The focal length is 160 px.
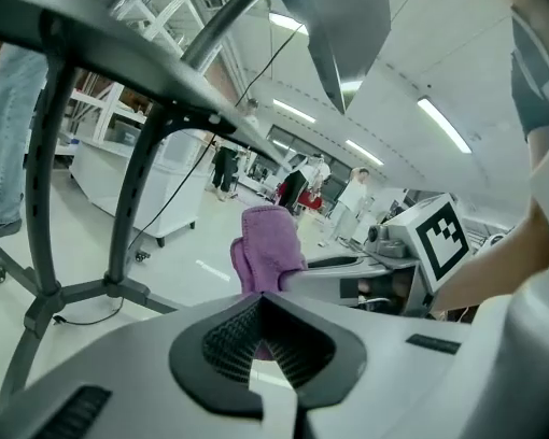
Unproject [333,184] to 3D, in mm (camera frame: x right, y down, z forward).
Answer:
(2010, -1179, 5370)

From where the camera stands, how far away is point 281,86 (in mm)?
3275

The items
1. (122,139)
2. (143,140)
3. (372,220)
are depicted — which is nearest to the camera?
(143,140)

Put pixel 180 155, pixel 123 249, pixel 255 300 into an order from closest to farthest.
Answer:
pixel 255 300 → pixel 123 249 → pixel 180 155

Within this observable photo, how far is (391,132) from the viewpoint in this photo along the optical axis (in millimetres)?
2995

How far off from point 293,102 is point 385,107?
7.849ft

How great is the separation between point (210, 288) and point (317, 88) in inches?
157.22

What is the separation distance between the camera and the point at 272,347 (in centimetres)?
9.3

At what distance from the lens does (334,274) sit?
0.14 meters

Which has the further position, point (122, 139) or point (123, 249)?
point (122, 139)

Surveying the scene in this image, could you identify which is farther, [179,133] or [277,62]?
[277,62]

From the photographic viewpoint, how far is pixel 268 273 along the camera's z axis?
0.539 ft

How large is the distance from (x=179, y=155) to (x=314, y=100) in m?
3.29

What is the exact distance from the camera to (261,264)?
0.542 feet

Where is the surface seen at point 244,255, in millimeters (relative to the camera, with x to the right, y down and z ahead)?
(-31, 38, 167)

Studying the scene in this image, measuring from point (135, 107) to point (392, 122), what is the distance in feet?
14.62

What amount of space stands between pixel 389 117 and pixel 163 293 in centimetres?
413.8

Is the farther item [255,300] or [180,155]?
[180,155]

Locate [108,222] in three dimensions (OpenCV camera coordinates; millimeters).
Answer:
(-901, 24, 625)

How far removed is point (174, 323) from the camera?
0.06m

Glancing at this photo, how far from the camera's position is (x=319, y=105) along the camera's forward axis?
135.97 inches

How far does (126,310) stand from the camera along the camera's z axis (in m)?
0.37

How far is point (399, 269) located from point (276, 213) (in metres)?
0.13
